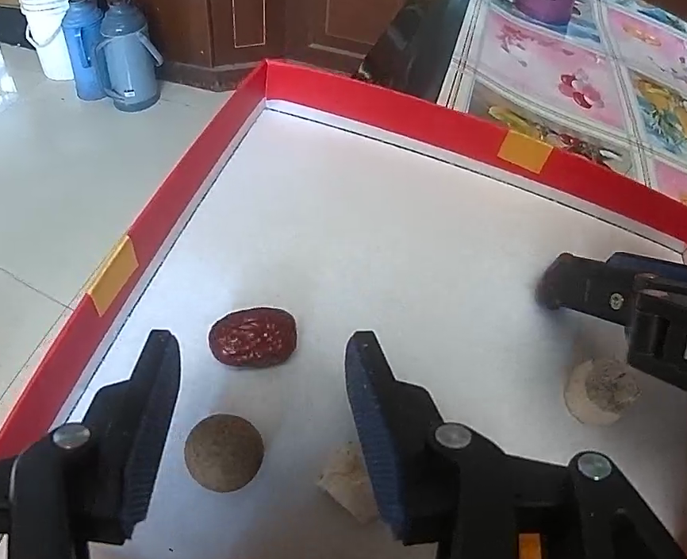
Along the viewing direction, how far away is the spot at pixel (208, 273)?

Approximately 6.9 inches.

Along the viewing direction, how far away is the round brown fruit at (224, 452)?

Approximately 4.9 inches.

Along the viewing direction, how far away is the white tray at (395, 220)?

Approximately 8.1 inches.

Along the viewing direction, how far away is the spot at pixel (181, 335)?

Approximately 6.3 inches.

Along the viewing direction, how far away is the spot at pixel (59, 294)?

Approximately 39.6 inches.

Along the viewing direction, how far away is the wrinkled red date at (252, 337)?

Approximately 5.9 inches.

